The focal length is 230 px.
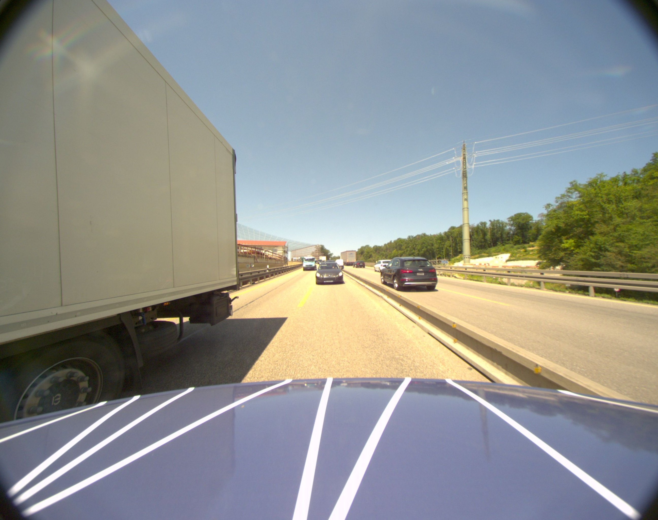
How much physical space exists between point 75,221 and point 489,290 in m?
13.7

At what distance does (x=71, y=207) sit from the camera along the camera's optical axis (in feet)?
5.94

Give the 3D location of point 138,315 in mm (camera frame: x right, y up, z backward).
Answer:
(-1999, -557, -2414)

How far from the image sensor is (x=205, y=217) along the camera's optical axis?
12.4 ft

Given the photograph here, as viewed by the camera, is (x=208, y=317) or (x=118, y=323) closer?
(x=118, y=323)

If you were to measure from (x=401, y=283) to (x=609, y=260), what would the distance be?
158 feet

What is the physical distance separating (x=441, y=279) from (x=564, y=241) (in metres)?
63.9

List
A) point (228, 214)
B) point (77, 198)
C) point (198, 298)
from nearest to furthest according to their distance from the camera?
point (77, 198) → point (198, 298) → point (228, 214)

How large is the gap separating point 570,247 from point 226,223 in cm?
7123

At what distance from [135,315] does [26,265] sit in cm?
95

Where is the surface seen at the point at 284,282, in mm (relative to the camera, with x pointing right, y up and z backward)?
(-3713, -1585, -18603)

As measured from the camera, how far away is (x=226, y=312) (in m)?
4.75

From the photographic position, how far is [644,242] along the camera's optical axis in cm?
3143

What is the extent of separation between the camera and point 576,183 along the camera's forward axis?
2048 inches

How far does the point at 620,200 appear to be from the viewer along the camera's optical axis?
4067 cm

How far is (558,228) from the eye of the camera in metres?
57.8

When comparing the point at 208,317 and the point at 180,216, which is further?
the point at 208,317

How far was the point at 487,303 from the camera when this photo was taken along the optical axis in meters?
8.20

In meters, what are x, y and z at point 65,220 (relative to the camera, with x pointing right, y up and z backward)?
(-2.02, 0.32, -1.76)

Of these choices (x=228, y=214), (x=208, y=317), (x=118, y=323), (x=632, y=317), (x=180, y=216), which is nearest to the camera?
(x=118, y=323)

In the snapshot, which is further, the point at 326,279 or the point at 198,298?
the point at 326,279

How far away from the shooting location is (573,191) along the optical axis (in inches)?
1982

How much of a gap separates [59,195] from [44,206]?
0.46ft
